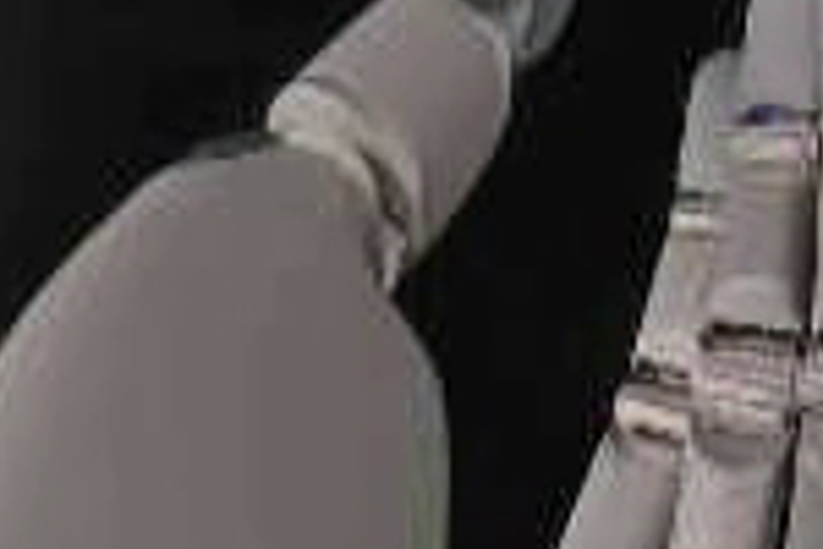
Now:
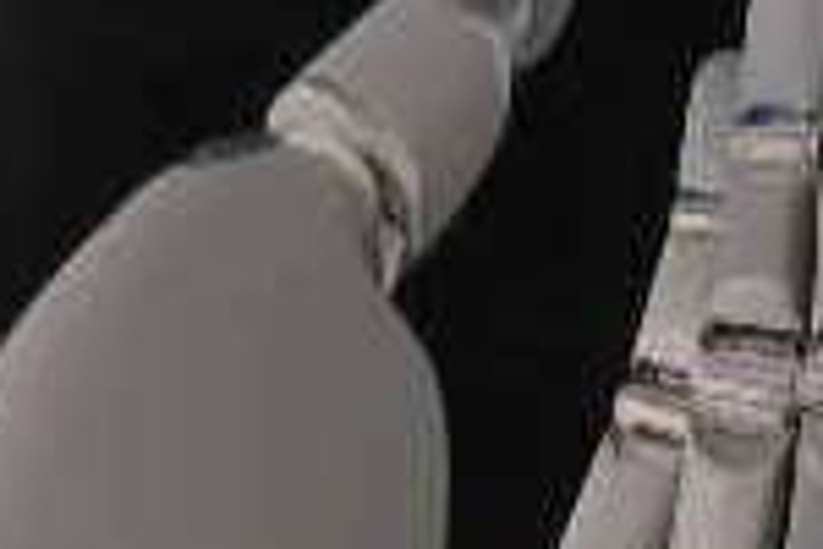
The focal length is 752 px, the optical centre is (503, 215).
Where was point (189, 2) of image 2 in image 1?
[189, 3]
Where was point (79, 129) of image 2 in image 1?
[79, 130]
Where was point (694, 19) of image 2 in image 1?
[694, 18]
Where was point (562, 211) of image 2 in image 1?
[563, 212]
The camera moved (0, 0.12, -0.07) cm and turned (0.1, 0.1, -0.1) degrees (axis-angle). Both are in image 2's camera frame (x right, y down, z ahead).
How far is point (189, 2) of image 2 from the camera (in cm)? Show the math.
Match in image 1: (189, 3)
Lens distortion: too large to triangulate
Estimated depth ≈ 85.5 cm
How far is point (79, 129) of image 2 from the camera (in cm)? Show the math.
Match in image 1: (79, 130)
Lens distortion: too large to triangulate
Estimated depth ≈ 85.4 cm
